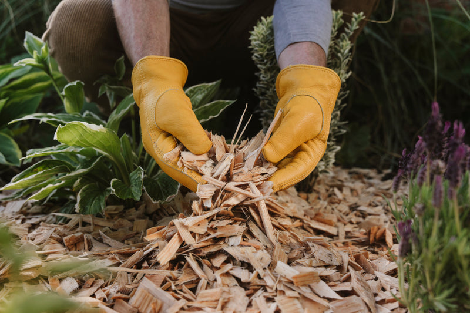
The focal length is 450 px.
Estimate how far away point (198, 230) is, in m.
0.661
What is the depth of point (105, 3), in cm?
94.5
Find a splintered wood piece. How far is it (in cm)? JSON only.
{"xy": [264, 215], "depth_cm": 70.0}
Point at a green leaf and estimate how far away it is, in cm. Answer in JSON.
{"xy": [55, 118], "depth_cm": 82.5}
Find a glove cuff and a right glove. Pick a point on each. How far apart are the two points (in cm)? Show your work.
Glove cuff: pixel (308, 83), depth: about 77.8 cm
Right glove: pixel (168, 114), depth: about 73.5 cm
Offset in the image plane: about 24.5 cm
Depth offset = 77.8 - 73.5 = 4.3 cm
Distance = sqrt(offset in the image plane^2 + depth offset^2) = sqrt(24.5^2 + 4.3^2) = 24.9 cm
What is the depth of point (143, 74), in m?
0.786
